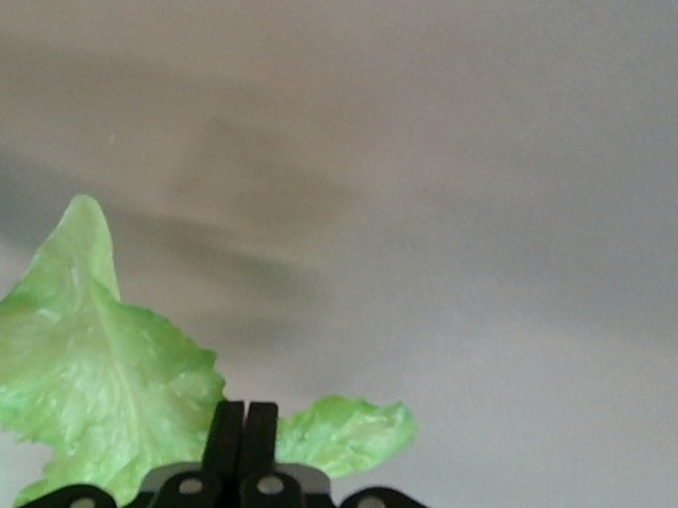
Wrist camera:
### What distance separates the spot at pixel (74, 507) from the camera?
Looks like 0.108 m.

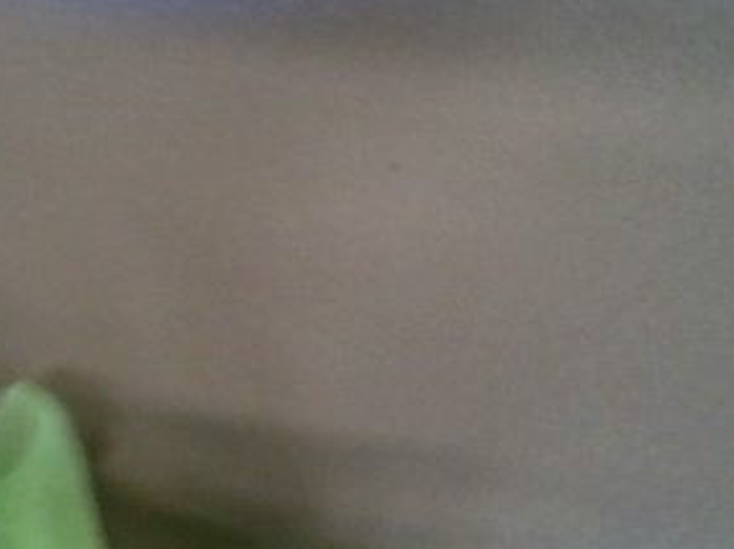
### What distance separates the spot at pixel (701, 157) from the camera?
Looks like 0.119 m.

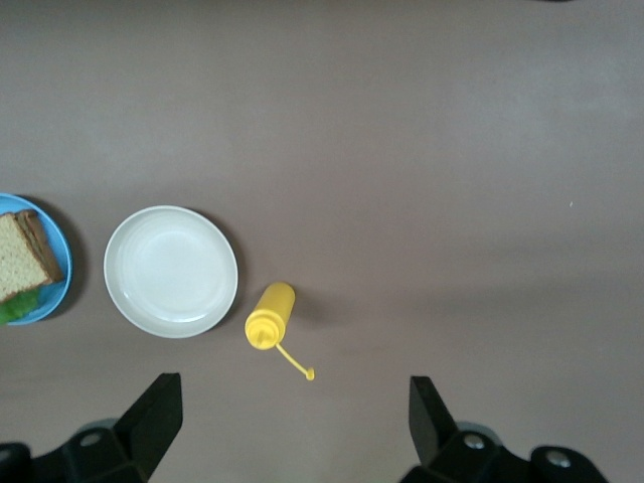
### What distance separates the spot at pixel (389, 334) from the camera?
Looks like 0.600 m.

